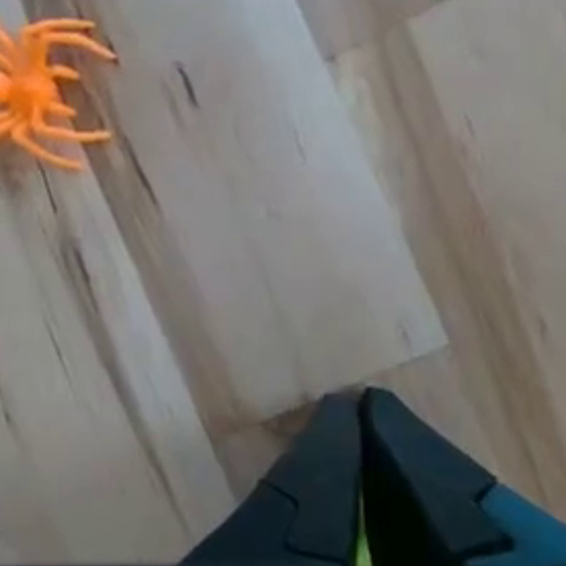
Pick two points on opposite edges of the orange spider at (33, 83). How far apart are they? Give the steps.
Physical size ≈ 1.8 cm
Edges: (31, 153), (36, 24)
Apparent size = √((36 - 31)² + (153 - 24)²) = 129 px
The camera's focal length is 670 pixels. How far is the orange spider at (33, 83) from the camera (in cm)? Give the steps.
Depth = focal length · physical size / apparent size = 670 · 1.8 / 129 = 9.3 cm
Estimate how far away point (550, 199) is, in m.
0.084
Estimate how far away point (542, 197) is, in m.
0.084
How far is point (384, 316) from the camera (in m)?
0.089
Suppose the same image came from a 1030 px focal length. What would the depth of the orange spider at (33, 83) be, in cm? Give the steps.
Depth = focal length · physical size / apparent size = 1030 · 1.8 / 129 = 14.4 cm
